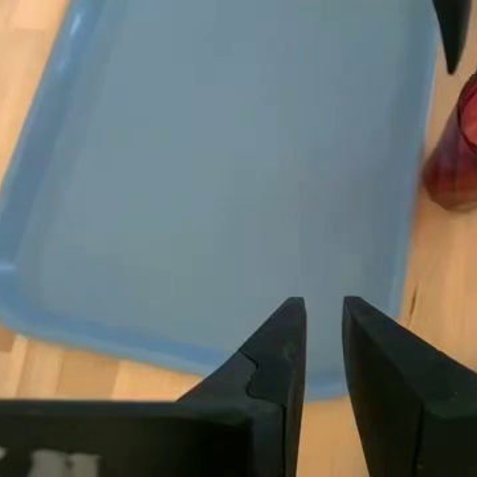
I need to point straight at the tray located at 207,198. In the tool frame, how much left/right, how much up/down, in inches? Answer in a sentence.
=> The in-plane displacement from the gripper axis to the tray located at 207,198 amounts to 3.0 inches to the left and 1.5 inches down.
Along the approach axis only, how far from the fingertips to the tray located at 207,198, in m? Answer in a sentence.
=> The forward distance from the fingertips along the tool axis to the tray located at 207,198 is 0.278 metres.
